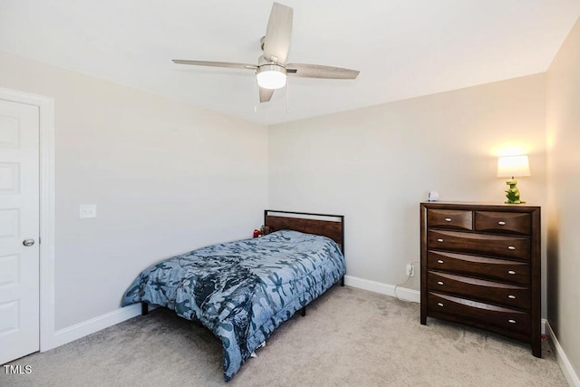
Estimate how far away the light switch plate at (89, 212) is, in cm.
253.3
